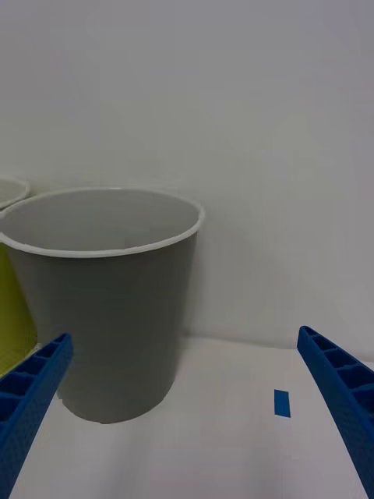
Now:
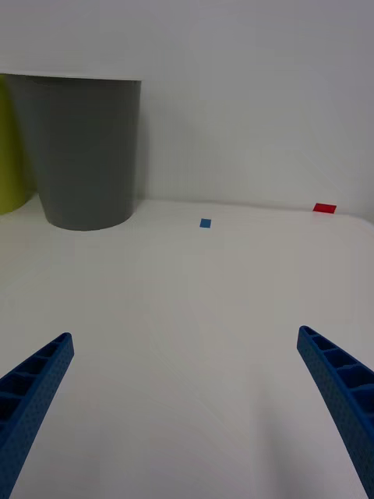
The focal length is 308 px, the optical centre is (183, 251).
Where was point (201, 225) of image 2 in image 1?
[276, 408]
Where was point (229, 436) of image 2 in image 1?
out of view
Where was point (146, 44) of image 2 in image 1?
[203, 154]
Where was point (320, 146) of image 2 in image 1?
out of view
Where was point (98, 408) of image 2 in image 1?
out of view
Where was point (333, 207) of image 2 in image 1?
out of view
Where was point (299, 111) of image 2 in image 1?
out of view
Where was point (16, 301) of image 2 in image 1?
out of view
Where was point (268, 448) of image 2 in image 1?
out of view
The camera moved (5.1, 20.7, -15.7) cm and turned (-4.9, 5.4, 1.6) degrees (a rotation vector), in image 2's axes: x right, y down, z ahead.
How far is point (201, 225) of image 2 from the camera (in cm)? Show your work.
Same point in image 1: (276, 408)
Lens distortion: small
Corrected for the turn = (276, 408) rotated by (4.9, -5.4, -1.6) degrees = (246, 371)
Disparity in y = 371 − 225 = 146 px
Pixels from centre = 371 − 251 = 120 px
Depth = (focal length × move down − pixels from centre × move ahead) / disparity = (308 × 20.7 − 120 × (-15.7)) / 146 = (6375.6 − (-1884)) / 146 = 8259.6 / 146 = 56.6 cm
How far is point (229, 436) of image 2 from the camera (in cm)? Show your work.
Same point in image 1: out of view, so can't triangulate
Depth ≈ 22.9 cm
